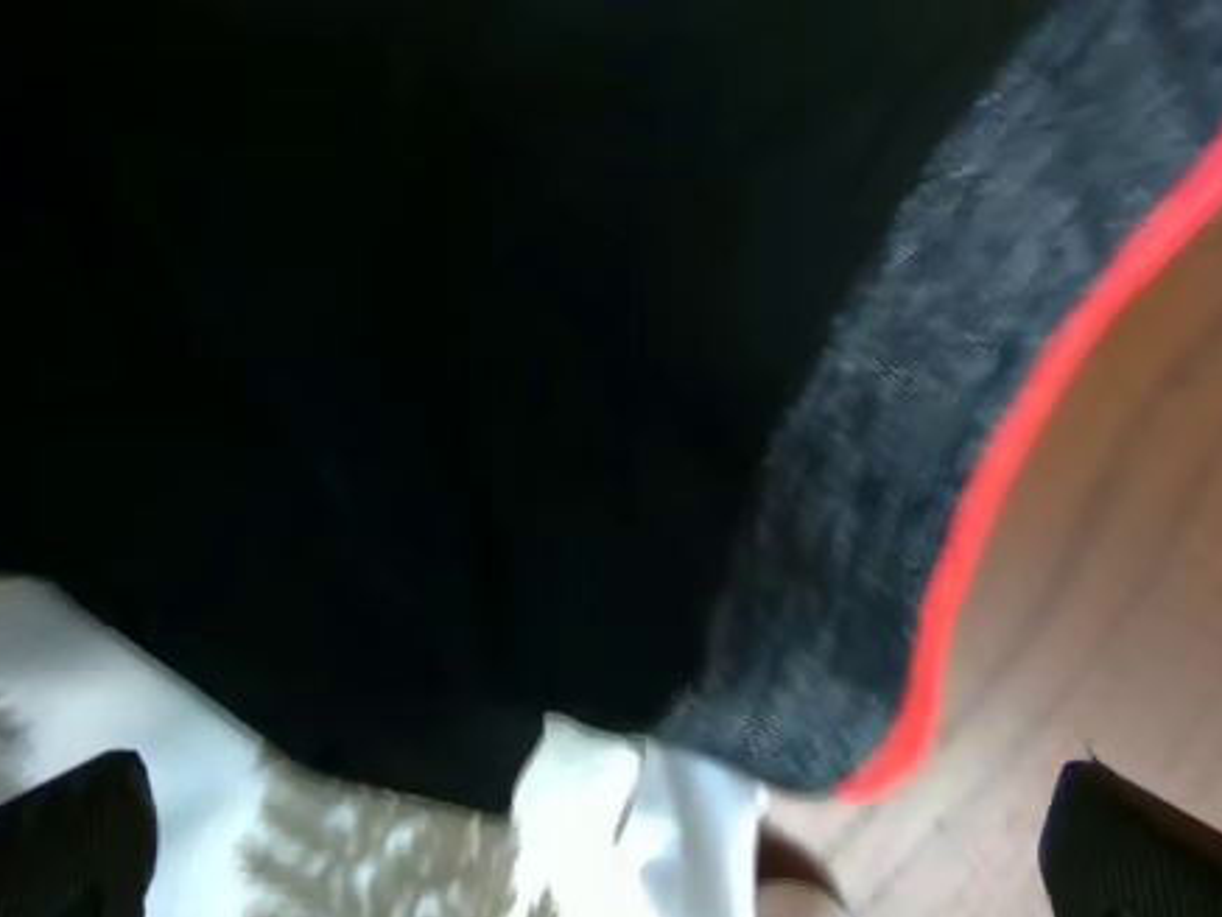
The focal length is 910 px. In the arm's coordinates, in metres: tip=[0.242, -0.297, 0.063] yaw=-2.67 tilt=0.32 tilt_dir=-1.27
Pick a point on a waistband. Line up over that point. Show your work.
Waistband: pixel (940, 395)
Spot straight below the gripper: (582, 721)
Gap right in the image ≈ 0.055 m
Gap up in the image ≈ 0.046 m
Image right, in the arm's axes = (cos(yaw), sin(yaw)) = (cos(-2.67), sin(-2.67)) = (-0.891, -0.454)
Image up, in the arm's axes = (-sin(yaw), cos(yaw)) = (0.454, -0.891)
Move = gap right * image right + gap up * image up = 0.055 * (-0.891, -0.454) + 0.046 * (0.454, -0.891) = (-0.028, -0.066) m
Target = tip + move = (0.242, -0.297) + (-0.028, -0.066) = (0.214, -0.363) m
Distance to move = sqrt((-0.028)^2 + (-0.066)^2) = 0.072 m
Lined up already (within 0.02 m)? 0.072 >= 0.02, so no
